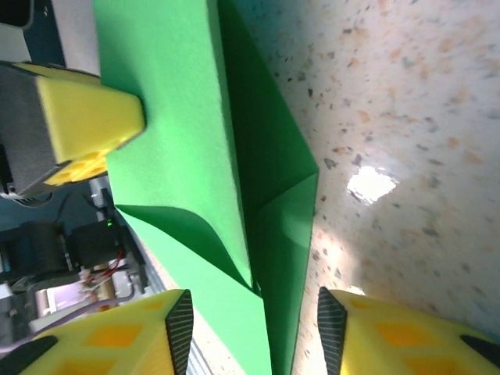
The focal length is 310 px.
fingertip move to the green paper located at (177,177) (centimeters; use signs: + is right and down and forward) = (-3.2, -2.1, +4.8)
